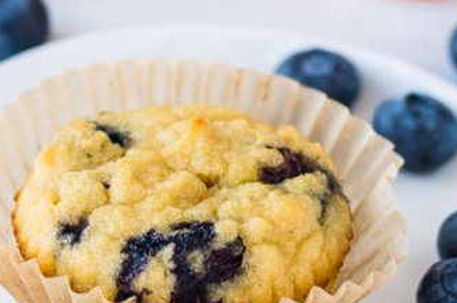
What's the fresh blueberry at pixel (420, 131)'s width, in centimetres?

1.7 centimetres.

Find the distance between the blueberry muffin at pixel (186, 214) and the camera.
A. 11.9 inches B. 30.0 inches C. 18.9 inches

A. 11.9 inches

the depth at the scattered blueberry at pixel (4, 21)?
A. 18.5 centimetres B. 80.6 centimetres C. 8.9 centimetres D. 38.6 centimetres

D. 38.6 centimetres

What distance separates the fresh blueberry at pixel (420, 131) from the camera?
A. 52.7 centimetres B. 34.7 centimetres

B. 34.7 centimetres

